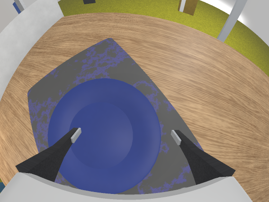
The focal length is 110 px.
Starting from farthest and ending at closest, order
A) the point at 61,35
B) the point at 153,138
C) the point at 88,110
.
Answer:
the point at 61,35, the point at 88,110, the point at 153,138

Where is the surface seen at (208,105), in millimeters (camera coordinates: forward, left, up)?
(247, -191, -10)

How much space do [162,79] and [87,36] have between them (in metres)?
0.322

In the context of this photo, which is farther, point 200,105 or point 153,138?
point 200,105

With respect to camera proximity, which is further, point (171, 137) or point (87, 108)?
point (87, 108)

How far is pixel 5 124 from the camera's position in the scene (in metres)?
0.220

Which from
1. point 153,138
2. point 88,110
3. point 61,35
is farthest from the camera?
point 61,35

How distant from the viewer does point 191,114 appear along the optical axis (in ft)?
0.786

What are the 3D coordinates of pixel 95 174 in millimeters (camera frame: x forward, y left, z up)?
(183, 78, -148)

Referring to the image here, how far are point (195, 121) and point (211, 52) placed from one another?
281 mm

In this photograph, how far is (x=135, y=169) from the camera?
185 mm

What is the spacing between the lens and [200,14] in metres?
1.664

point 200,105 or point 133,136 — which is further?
point 200,105

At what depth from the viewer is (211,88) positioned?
266 mm

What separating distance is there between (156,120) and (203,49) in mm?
322

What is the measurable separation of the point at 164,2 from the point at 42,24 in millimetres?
2607

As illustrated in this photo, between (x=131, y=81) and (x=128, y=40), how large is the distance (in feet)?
0.545

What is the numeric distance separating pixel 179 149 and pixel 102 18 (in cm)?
56.9

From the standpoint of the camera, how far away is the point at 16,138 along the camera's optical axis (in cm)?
20.6

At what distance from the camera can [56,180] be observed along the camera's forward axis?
0.577 ft

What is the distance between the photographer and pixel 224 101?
0.824 ft

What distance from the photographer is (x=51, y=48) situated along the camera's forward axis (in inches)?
13.54

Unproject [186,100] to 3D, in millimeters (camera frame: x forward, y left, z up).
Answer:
(253, -126, 2)
